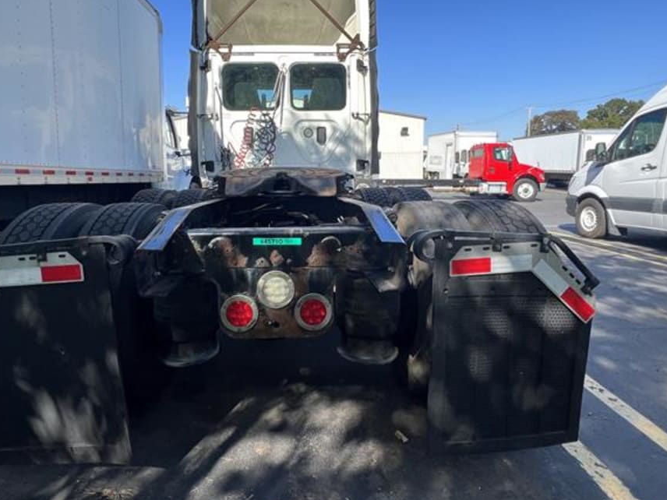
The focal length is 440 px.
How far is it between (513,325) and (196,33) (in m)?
4.39

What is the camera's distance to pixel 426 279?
235 centimetres

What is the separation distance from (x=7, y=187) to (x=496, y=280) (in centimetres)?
505

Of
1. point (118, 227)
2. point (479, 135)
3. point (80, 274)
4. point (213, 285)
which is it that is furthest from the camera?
point (479, 135)

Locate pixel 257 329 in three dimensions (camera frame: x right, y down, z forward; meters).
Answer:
(-0.41, 0.41, 2.37)

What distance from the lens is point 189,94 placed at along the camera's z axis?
4.89 m

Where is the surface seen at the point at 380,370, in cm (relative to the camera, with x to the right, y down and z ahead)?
(36, 94, 366)

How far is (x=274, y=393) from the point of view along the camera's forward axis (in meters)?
3.23

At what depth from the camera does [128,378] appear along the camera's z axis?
2.28 meters

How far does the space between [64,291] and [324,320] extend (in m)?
1.27

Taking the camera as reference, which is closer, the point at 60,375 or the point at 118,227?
the point at 60,375

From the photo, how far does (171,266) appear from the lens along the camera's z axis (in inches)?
95.3

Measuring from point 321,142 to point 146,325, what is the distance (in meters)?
3.39

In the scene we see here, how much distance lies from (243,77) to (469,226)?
3392 mm

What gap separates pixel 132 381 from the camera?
2329 millimetres

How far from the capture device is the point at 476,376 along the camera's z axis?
7.43ft

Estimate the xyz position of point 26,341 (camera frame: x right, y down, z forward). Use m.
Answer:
(-1.45, 0.43, 2.04)

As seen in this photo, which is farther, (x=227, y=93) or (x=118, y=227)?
(x=227, y=93)

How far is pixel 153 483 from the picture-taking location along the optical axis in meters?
2.32

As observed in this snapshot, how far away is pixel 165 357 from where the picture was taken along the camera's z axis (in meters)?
2.46

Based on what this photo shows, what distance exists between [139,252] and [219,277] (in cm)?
42

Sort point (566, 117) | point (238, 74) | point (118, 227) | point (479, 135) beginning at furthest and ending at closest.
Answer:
point (566, 117)
point (479, 135)
point (238, 74)
point (118, 227)

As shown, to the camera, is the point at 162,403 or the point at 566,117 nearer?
the point at 162,403
